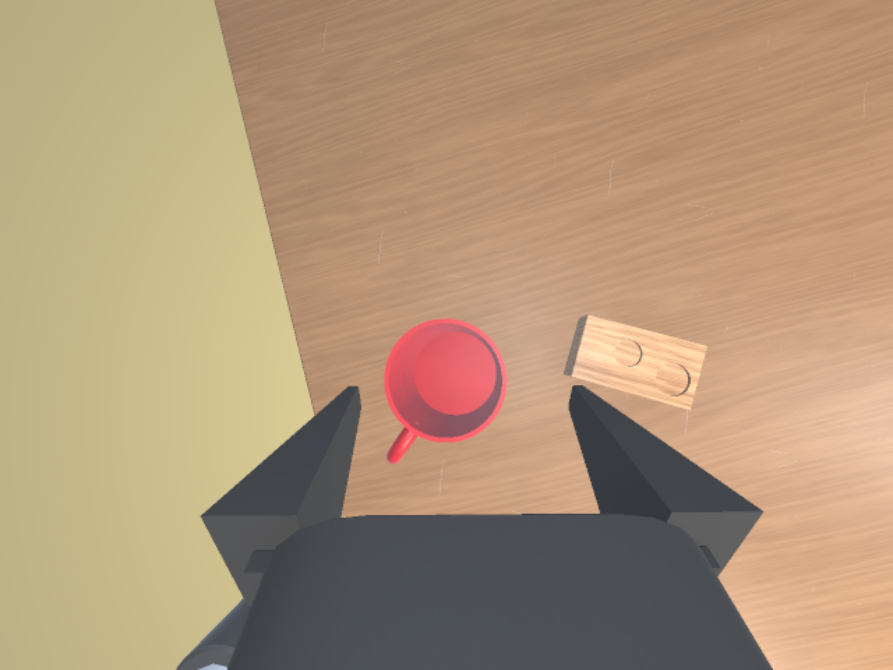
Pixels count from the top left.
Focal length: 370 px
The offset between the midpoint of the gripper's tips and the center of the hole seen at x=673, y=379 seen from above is 150 mm.
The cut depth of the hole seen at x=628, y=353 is 4 mm.
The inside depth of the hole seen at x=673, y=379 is 4 mm.
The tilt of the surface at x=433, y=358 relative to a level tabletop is 0°.
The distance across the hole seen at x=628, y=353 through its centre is 21 mm.
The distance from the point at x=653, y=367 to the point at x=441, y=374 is 166 mm.
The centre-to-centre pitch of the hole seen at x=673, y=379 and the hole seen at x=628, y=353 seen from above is 38 mm.
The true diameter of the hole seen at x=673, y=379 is 25 mm.
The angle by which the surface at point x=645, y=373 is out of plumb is 90°.
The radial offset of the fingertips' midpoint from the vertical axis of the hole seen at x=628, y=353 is 120 mm.
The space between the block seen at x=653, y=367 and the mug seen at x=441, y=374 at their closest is 53 mm.
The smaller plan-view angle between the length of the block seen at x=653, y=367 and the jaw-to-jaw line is 16°.
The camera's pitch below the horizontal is 84°.
